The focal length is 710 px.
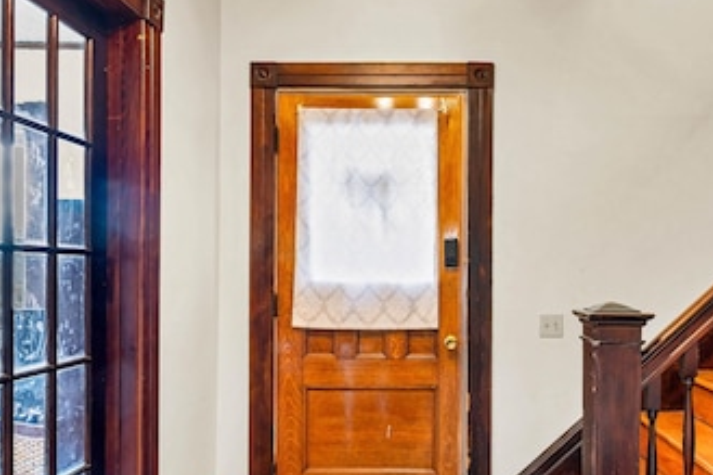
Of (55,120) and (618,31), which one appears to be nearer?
(55,120)

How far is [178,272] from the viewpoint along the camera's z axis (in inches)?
114

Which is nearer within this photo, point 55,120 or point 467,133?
point 55,120

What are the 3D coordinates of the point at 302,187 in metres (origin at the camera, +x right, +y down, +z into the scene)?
(-0.24, -0.23, 3.37)

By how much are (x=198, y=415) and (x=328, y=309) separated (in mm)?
730

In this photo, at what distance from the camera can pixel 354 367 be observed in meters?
3.34

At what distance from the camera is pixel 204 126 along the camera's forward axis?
3.21 metres

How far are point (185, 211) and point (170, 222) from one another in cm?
18

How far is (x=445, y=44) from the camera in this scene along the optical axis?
131 inches

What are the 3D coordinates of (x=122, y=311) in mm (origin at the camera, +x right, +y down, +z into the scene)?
(-782, 253, 2490)

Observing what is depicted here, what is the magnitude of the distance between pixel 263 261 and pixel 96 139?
107 cm

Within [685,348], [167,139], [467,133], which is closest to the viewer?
[685,348]

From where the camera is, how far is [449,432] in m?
3.28

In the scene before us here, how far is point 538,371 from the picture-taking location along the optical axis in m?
3.23

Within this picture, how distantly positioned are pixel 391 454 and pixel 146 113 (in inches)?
73.3

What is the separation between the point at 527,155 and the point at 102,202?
6.04 ft

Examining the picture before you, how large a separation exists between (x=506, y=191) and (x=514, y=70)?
1.87ft

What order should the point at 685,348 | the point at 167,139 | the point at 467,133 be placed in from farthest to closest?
the point at 467,133 → the point at 167,139 → the point at 685,348

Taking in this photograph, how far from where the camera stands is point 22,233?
2.12m

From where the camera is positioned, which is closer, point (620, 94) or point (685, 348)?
point (685, 348)

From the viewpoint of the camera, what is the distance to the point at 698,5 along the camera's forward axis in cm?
322

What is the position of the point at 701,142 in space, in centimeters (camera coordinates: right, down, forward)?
(163, -45, 319)

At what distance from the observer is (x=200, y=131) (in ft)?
10.3
